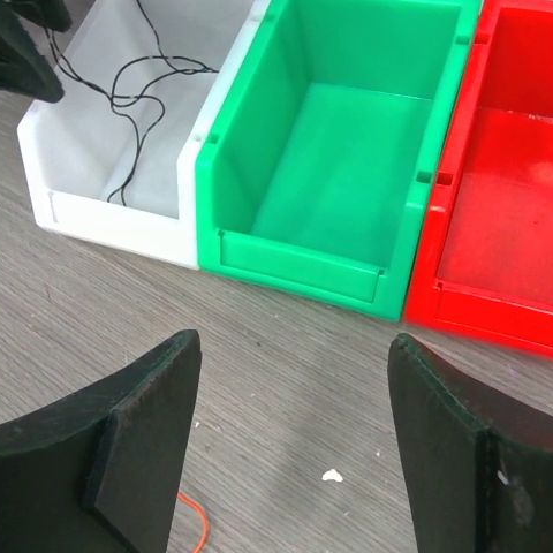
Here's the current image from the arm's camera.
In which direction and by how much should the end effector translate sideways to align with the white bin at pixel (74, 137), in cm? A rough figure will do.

14 cm left

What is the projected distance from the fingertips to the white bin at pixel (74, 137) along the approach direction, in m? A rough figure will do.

0.20 m

